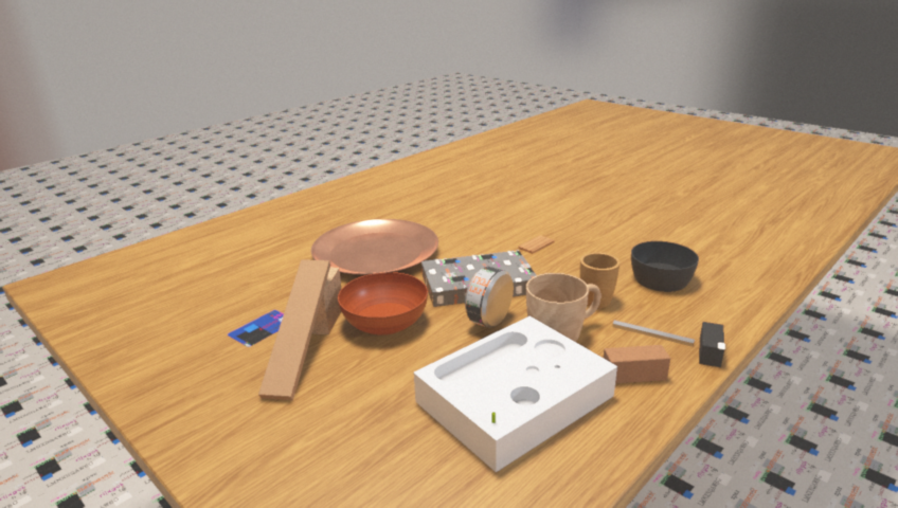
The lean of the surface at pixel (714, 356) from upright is 0°.
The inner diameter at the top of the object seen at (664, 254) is 10.0 centimeters.
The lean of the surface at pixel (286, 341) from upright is 64°.
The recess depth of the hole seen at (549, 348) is 0.7 centimeters.
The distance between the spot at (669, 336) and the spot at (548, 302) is 18.7 centimeters.
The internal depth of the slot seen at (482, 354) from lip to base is 2.0 centimeters.
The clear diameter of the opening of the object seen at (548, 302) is 8.1 centimeters.
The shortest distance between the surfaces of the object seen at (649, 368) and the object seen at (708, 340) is 5.3 centimeters.
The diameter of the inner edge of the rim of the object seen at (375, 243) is 22.4 centimeters.
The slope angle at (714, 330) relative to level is 0°.
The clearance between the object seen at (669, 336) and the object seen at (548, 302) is 3.0 centimeters.
